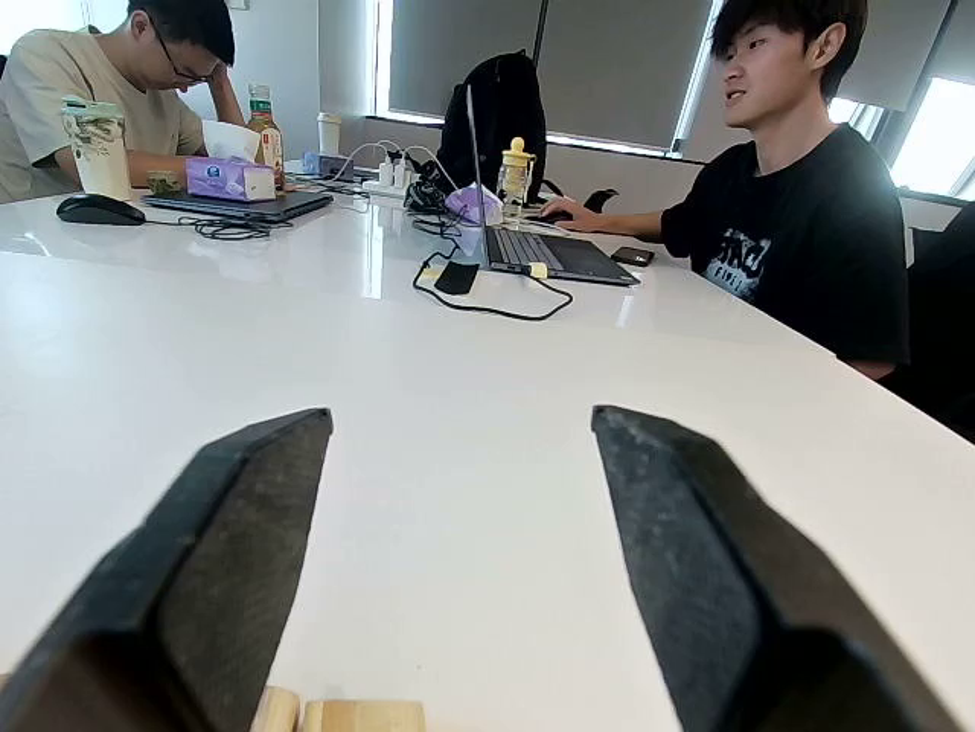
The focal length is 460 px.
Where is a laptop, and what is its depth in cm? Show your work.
Pixel: (296, 205)
Endpoints: (163, 208), (322, 208)
Size in pixels = 322 − 163 = 159 px
Real size ≈ 27.9 cm
Distance from the camera = focal length × real size / size in pixels = 460 × 27.9 / 159 = 80.7 cm
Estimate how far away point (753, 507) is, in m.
0.061
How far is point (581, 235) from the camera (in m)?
1.067
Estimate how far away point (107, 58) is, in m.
0.963
